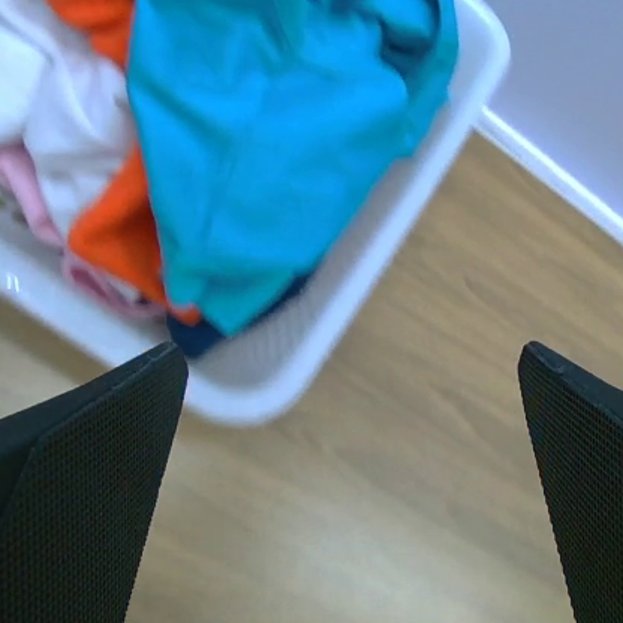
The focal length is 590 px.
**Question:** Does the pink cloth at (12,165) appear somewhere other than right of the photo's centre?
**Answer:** Yes.

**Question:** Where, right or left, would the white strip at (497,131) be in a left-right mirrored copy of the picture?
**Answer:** Left.

